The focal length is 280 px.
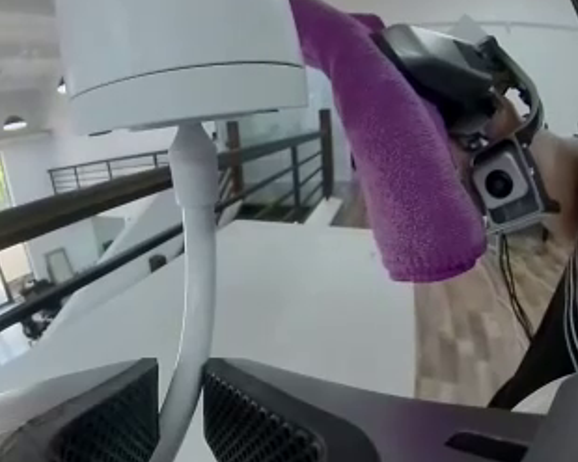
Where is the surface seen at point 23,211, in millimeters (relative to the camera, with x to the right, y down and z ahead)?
(-590, -44, 451)

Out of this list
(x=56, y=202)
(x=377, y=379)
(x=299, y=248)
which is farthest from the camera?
(x=299, y=248)

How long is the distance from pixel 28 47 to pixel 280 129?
212.05 inches

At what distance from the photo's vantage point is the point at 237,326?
0.560m

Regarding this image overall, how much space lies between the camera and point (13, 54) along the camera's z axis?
3.071 meters

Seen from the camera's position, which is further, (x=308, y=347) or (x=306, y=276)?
(x=306, y=276)

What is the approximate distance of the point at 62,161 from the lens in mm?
6123

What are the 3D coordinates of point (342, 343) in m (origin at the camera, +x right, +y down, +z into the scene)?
(0.103, 0.202, 0.525)

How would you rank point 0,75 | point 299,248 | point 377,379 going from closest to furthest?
1. point 377,379
2. point 299,248
3. point 0,75

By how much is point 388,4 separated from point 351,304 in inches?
165.33

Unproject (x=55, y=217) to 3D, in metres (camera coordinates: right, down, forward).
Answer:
(-0.556, -0.033, 0.526)

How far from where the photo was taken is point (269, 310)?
61.6 cm

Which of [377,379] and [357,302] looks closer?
[377,379]

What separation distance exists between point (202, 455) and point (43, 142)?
348.37 inches

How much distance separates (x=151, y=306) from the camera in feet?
1.969

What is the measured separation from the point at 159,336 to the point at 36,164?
27.695 feet

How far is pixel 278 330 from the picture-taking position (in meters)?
0.554

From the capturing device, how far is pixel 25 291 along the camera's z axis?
5.249 meters

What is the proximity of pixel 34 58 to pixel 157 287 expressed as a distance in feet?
21.306

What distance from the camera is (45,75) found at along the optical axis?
4.269m

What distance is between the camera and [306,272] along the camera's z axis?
0.767 m

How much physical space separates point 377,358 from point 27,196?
867.8 cm
